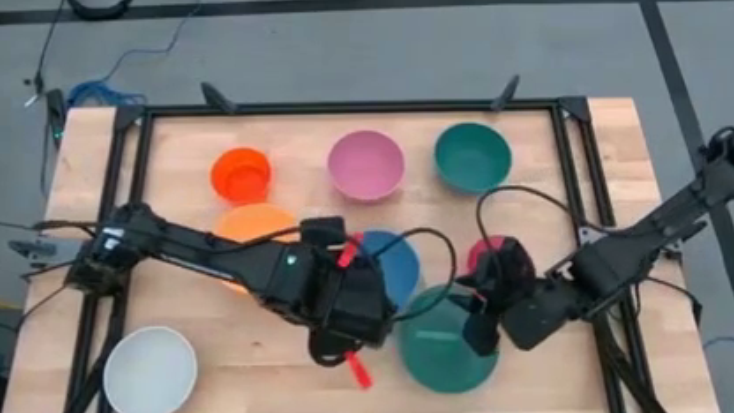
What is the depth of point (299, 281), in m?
0.59
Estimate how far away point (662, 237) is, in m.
0.69
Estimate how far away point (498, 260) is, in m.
0.80
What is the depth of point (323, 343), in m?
0.76
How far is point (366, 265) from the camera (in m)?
0.74
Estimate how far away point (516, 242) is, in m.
0.86
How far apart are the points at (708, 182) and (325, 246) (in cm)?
48.2
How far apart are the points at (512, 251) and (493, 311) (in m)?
0.10
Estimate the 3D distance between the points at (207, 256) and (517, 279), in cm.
44.1
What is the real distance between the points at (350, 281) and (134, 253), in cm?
26.2
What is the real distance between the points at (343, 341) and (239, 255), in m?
0.22
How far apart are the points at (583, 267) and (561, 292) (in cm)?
4.2
